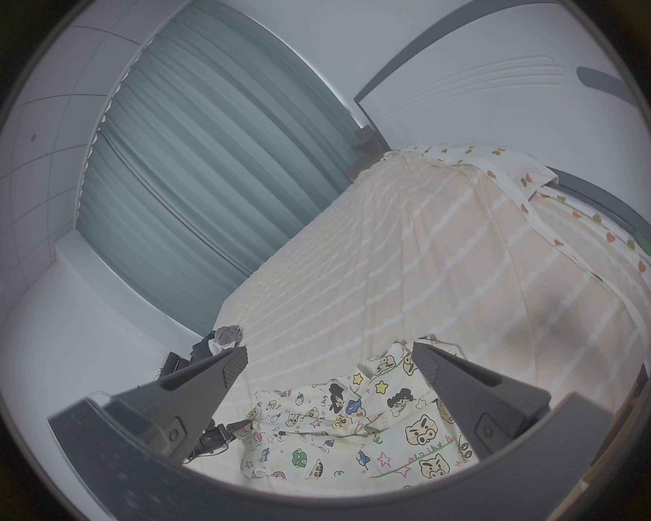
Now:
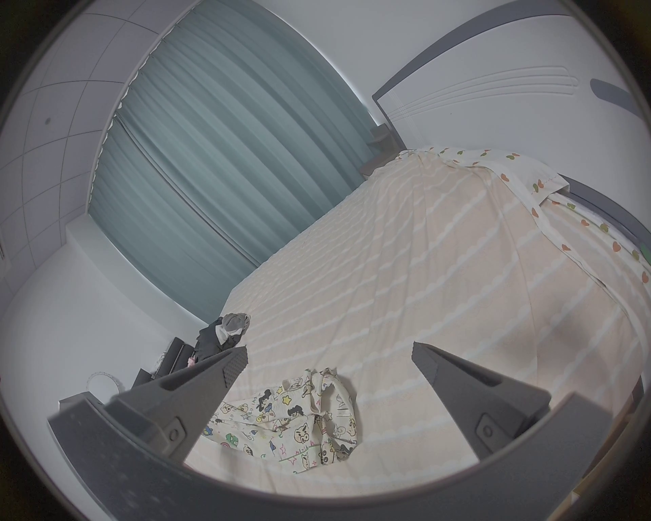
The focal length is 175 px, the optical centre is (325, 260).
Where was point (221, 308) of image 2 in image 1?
[214, 321]
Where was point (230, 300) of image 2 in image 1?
[222, 312]
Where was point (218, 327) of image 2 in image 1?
[211, 341]
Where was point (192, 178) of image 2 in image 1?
[178, 190]
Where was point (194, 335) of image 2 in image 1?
[188, 350]
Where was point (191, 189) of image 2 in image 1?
[177, 201]
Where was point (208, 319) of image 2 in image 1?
[203, 333]
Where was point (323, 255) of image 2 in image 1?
[313, 262]
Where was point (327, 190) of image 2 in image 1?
[314, 196]
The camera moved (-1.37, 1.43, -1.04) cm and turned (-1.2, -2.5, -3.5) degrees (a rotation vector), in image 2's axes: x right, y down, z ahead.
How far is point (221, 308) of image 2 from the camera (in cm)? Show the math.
In image 1: (214, 321)
Lens distortion: too large to triangulate
Estimated depth ≈ 221.8 cm
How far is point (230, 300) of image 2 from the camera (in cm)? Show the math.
In image 1: (222, 312)
Lens distortion: too large to triangulate
Estimated depth ≈ 145.5 cm
